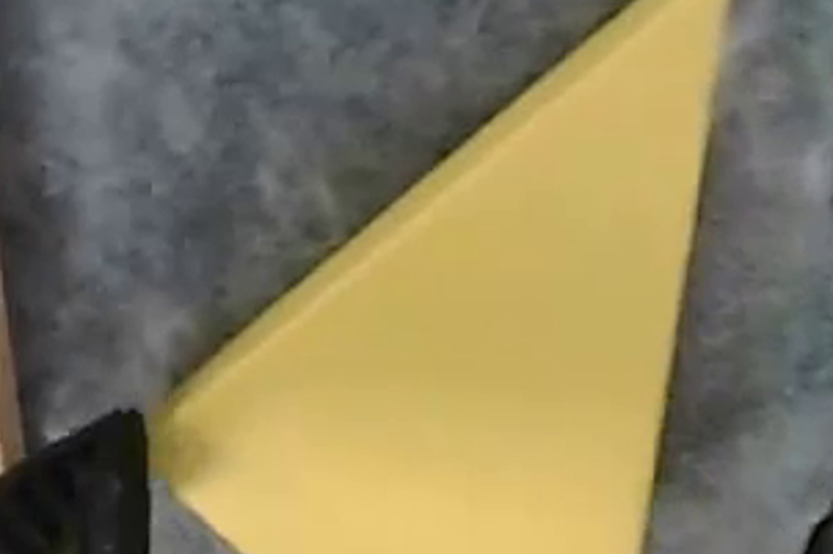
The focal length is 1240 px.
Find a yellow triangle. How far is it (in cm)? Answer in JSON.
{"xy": [489, 401], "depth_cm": 11.5}
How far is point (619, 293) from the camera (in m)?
0.110
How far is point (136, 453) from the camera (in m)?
0.117
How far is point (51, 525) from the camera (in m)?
0.105
